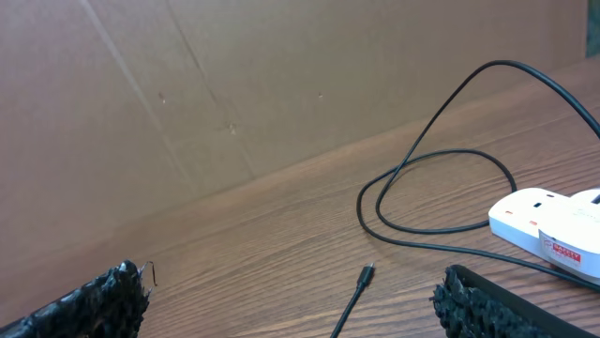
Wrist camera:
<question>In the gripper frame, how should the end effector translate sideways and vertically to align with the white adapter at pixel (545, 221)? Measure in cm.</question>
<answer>Go 20.6 cm to the right and 7.3 cm down.</answer>
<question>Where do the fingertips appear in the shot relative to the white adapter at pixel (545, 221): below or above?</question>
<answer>The fingertips appear below the white adapter at pixel (545, 221) in the shot.</answer>
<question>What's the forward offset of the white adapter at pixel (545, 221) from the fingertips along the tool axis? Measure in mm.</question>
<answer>140 mm in the pointing direction.</answer>
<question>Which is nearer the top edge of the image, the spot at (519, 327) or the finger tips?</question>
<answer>The finger tips are nearer the top of the image than the spot at (519, 327).</answer>
